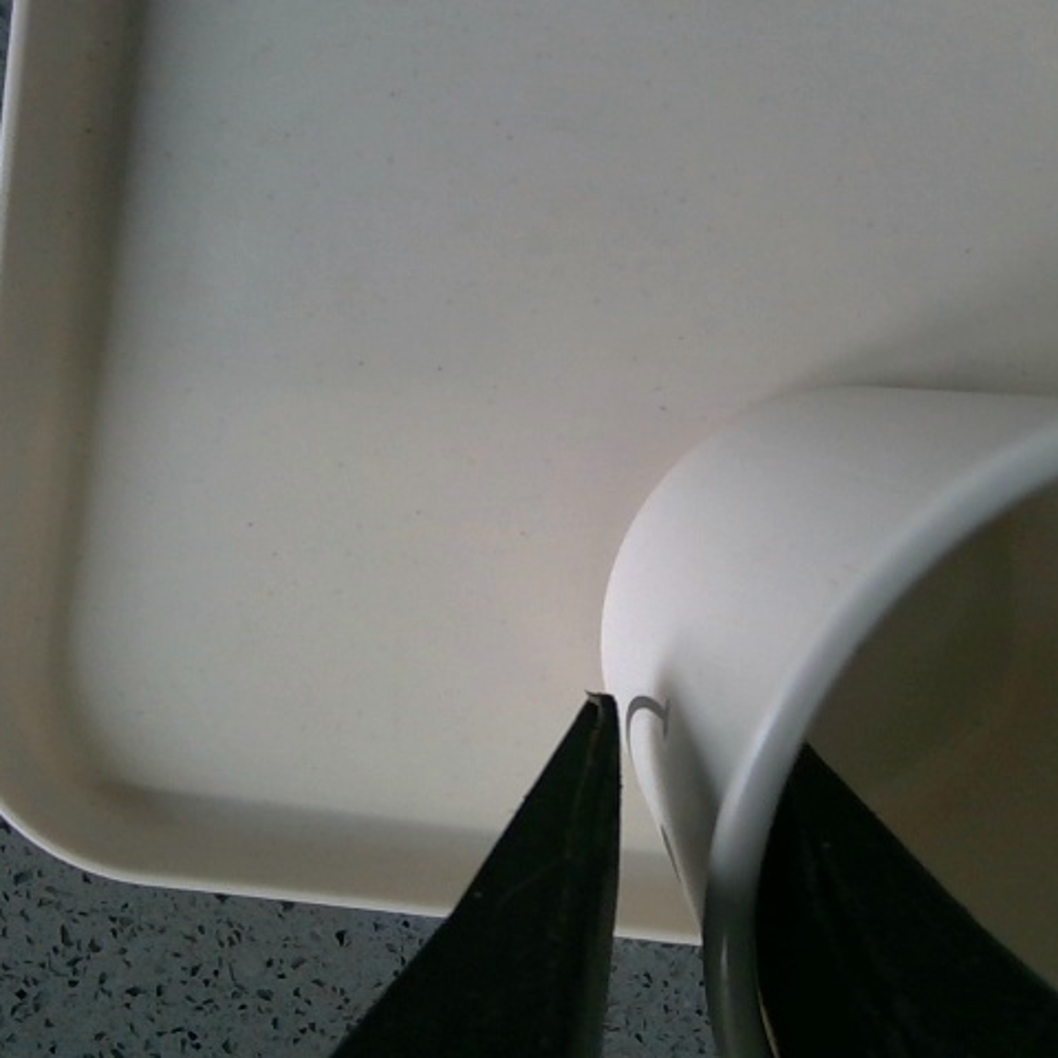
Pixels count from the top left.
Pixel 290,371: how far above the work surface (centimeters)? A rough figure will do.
Its height is 0 centimeters.
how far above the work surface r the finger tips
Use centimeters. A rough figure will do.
The drop is 6 centimeters.
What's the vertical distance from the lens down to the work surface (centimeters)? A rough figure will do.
The camera is at 16 centimeters.
